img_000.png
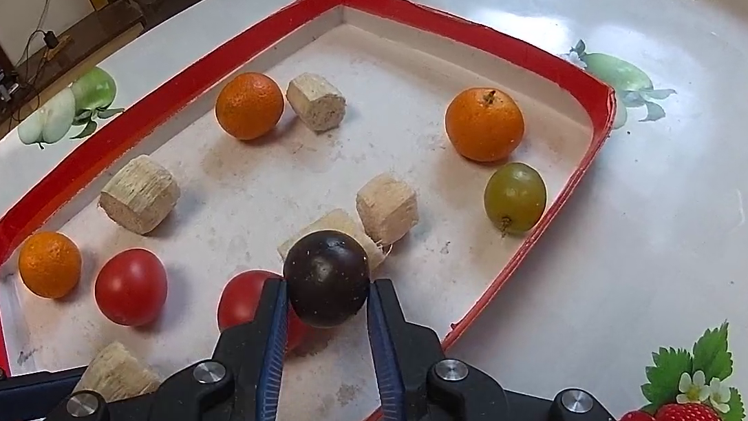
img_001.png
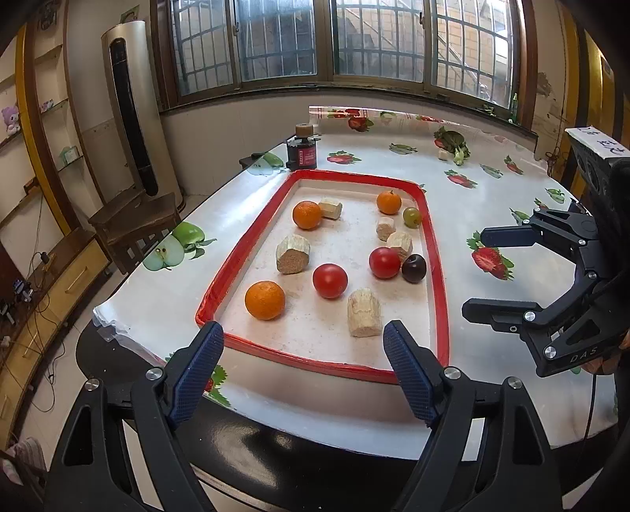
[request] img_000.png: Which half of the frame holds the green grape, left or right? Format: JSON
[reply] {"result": "right"}
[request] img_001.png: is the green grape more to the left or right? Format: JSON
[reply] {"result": "right"}
